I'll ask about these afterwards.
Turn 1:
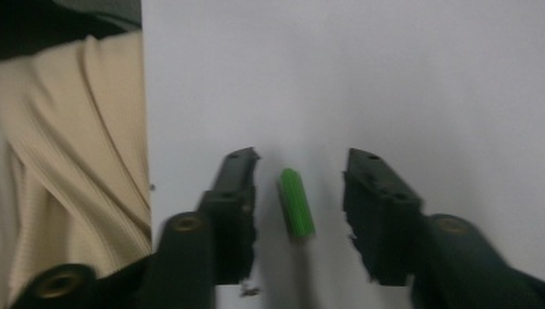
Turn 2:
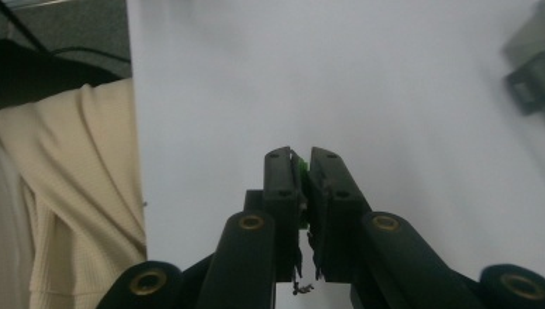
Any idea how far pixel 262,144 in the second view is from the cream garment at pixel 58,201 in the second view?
0.171 m.
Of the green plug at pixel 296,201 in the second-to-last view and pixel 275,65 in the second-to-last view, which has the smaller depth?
The green plug at pixel 296,201 in the second-to-last view.
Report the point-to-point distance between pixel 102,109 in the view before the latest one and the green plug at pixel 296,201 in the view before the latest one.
0.161 m.
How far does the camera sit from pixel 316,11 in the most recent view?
0.218 m.
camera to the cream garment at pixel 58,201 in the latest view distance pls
0.231 m.
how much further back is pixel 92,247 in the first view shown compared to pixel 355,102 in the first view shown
0.052 m.
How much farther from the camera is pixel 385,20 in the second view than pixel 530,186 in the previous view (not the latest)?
0.098 m.
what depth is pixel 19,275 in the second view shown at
0.199 m.
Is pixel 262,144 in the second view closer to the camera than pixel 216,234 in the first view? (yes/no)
No.
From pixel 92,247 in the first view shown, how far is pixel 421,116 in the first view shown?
0.193 m.
